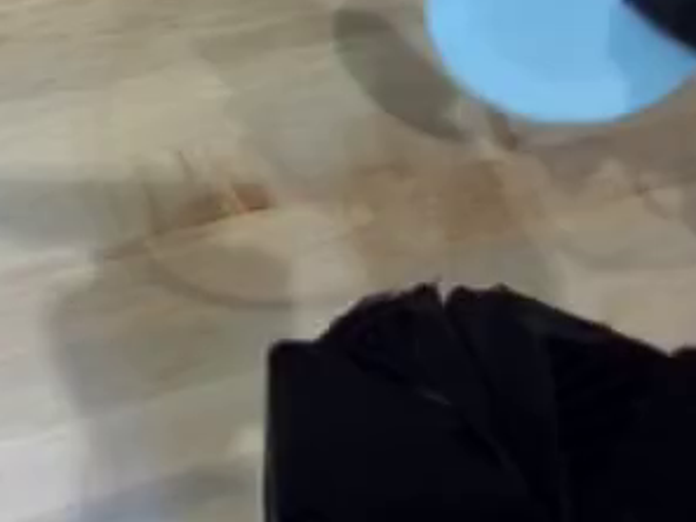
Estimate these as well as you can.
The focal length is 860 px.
> In this image, is point <83, 219> over 1000 mm away from the camera?
(A) No (B) Yes
(A) No
> In terms of distance to the camera, which is greater: point <69, 95> or point <567, 179>?
(A) point <69, 95> (B) point <567, 179>
(B) point <567, 179>
> What is the distance between the camera and point <584, 22>?
(A) 361 mm (B) 689 mm
(A) 361 mm
> does point <201, 429> sit further than 210 mm away from the lens
(A) No (B) Yes
(B) Yes
> Give me the range from the camera to point <114, 325>.
(A) 900 mm (B) 3247 mm (C) 1709 mm (D) 474 mm
(D) 474 mm
> If I'm looking through this camera, how far away is point <415, 179>?
(A) 363 mm (B) 169 mm (C) 532 mm (D) 247 mm
(C) 532 mm
